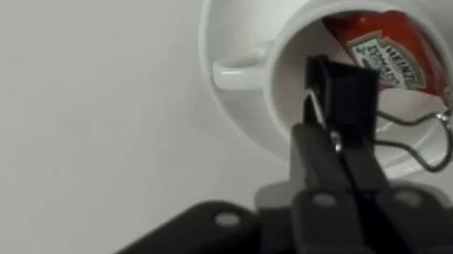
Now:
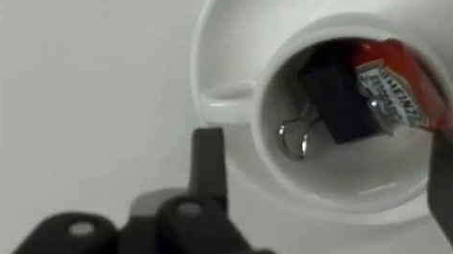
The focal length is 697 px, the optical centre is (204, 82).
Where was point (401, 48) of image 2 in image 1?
[402, 19]
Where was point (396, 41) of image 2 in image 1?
[397, 12]
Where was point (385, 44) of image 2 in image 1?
[386, 15]
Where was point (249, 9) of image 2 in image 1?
out of view
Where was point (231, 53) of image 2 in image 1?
[239, 25]
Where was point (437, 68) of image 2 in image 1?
[435, 36]
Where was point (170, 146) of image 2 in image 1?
[179, 113]
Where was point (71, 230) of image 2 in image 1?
on the gripper
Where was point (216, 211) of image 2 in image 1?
on the gripper
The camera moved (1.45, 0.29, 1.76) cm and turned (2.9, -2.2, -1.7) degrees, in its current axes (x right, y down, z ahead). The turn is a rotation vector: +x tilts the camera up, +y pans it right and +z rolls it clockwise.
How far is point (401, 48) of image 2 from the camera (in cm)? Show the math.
In image 1: (402, 19)
Lens distortion: small
Without the rotation = (402, 19) rotated by (-2.9, 2.2, 1.7) degrees = (432, 60)
Disparity in x = 432 - 401 = 31 px
Pixels from centre = 432 - 204 = 228 px
Depth = (focal length * move right - pixels from centre * move ahead) / disparity = (697 * 1.45 - 228 * 1.76) / 31 = (1010.65 - 401.28) / 31 = 609.37 / 31 = 19.7 cm
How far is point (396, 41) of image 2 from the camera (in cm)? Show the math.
In image 1: (397, 12)
Lens distortion: small
Without the rotation = (397, 12) rotated by (-2.9, 2.2, 1.7) degrees = (427, 53)
Disparity in x = 427 - 396 = 31 px
Pixels from centre = 427 - 204 = 223 px
Depth = (focal length * move right - pixels from centre * move ahead) / disparity = (697 * 1.45 - 223 * 1.76) / 31 = (1010.65 - 392.48) / 31 = 618.17 / 31 = 19.9 cm
